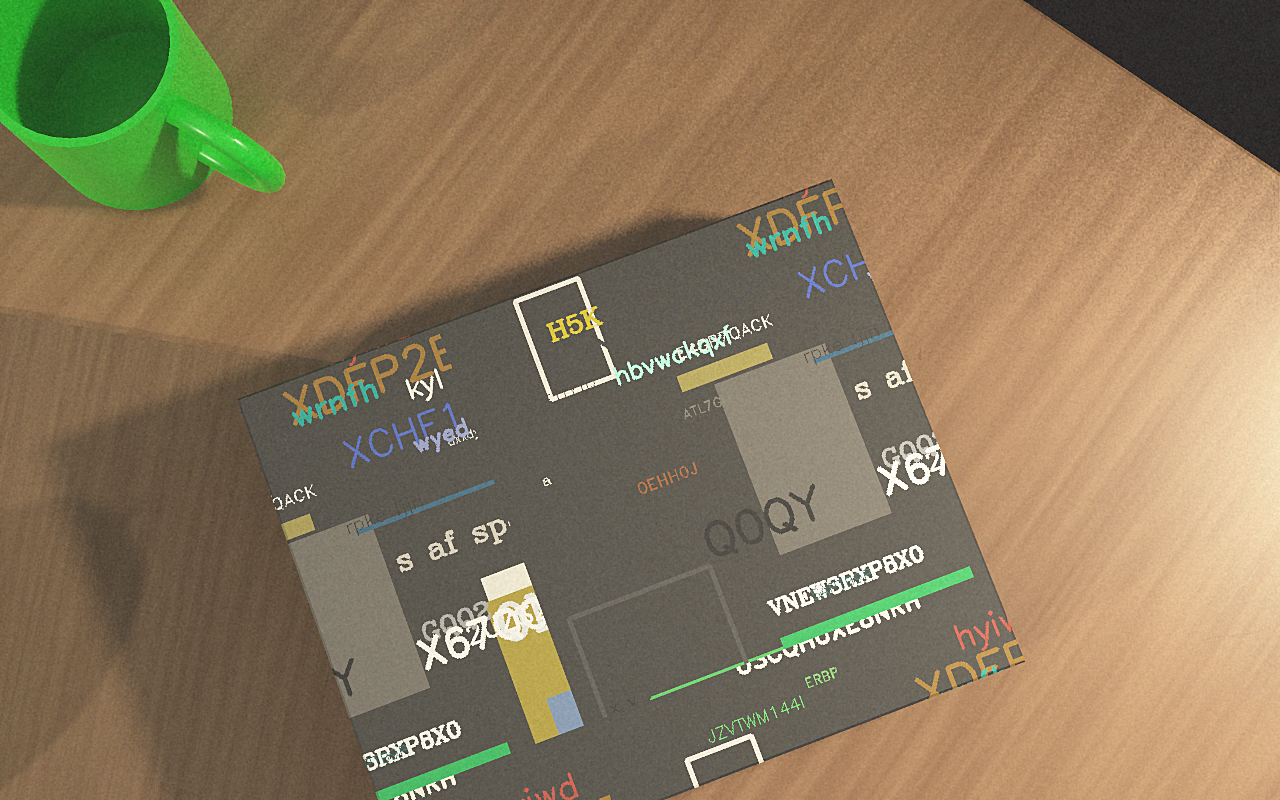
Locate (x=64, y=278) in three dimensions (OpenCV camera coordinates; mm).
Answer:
(-208, -44, 757)

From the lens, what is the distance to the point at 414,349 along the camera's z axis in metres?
0.688

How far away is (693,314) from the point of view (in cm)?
68.9

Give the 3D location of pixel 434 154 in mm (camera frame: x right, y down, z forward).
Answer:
(-75, -89, 762)

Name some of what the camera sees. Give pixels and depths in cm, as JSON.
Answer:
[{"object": "box", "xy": [632, 523], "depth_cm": 67.9}]

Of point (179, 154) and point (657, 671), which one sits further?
point (179, 154)

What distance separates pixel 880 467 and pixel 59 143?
28.5 centimetres

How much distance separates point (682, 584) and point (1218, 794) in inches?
8.24

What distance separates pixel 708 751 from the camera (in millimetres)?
669

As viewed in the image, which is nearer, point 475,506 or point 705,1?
point 475,506

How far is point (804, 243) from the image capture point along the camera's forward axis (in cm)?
69.2

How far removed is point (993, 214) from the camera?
0.758 m

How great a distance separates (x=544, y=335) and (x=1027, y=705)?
21.5cm

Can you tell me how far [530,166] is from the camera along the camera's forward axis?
0.762m

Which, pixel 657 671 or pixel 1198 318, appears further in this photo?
pixel 1198 318

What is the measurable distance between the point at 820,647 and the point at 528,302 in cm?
14.8

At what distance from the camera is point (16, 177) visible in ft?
2.501

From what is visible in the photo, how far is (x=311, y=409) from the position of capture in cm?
68.5
